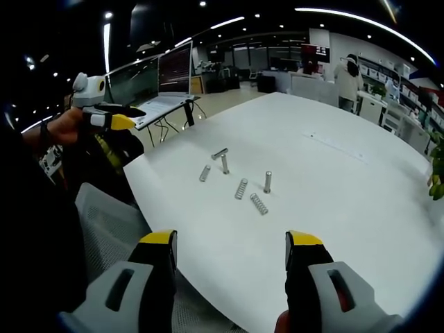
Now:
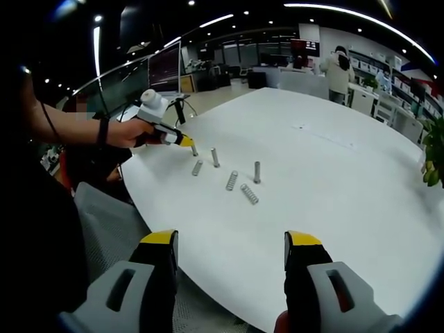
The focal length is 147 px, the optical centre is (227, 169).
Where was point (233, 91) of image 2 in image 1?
[242, 94]
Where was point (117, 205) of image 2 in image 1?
[121, 207]
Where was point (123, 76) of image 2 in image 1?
[133, 74]
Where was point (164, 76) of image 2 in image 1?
[173, 76]
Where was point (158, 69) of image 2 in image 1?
[168, 69]
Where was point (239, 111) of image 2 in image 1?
[249, 115]
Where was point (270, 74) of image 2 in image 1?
[279, 79]
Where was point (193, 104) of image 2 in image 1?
[203, 106]
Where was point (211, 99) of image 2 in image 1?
[220, 101]
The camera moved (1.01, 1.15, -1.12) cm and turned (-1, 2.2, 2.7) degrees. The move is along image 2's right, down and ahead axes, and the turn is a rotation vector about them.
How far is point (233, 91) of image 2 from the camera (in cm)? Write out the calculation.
Match in image 1: (242, 94)
Lens distortion: too large to triangulate
Depth by eye ≈ 407.1 cm
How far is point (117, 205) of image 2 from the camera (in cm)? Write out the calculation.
Match in image 1: (121, 207)
Lens distortion: too large to triangulate
Depth by eye ≈ 27.7 cm
